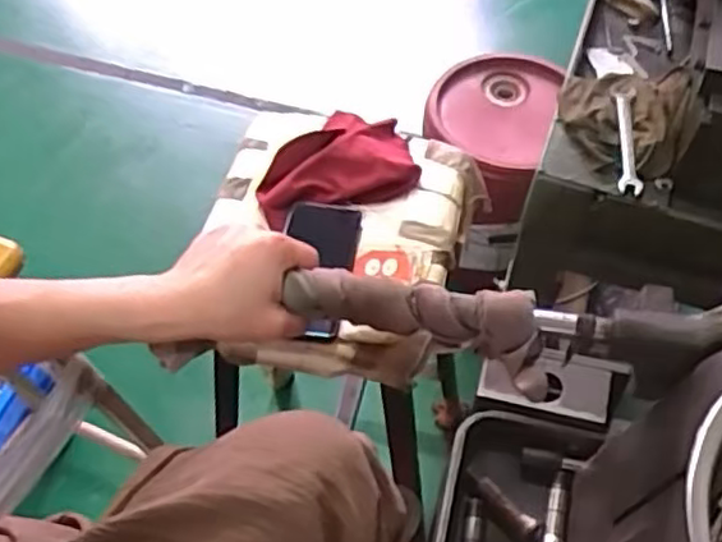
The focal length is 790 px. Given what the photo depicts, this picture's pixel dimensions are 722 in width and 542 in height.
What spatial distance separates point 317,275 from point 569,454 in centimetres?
29.4

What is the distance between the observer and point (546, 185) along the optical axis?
0.862 meters

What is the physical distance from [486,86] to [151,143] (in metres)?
0.839

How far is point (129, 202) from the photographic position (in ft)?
6.020

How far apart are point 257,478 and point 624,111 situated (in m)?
0.636

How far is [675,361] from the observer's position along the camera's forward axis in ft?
1.550

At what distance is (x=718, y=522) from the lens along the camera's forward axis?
35.0cm

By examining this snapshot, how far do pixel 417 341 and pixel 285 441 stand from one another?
33.7cm

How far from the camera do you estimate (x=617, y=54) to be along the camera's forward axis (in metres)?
1.030

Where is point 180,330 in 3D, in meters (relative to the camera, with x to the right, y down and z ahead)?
(-0.106, 0.036, 0.478)

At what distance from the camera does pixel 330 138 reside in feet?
2.839

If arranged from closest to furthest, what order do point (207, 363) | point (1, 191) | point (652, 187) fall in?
point (652, 187) < point (207, 363) < point (1, 191)

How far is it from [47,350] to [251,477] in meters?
0.138

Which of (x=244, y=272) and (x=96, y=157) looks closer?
(x=244, y=272)

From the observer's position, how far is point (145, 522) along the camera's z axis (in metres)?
0.407

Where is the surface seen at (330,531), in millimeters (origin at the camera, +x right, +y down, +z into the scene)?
(-17, 140, 423)

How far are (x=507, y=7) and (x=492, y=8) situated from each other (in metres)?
0.058

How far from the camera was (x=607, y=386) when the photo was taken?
674mm

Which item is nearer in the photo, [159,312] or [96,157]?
[159,312]

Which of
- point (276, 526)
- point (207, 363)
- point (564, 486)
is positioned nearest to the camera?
point (276, 526)

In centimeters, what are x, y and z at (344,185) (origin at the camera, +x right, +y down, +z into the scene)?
(-1.7, -8.9, 84.8)

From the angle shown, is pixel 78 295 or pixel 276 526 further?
pixel 78 295

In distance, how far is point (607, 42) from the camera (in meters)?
1.048
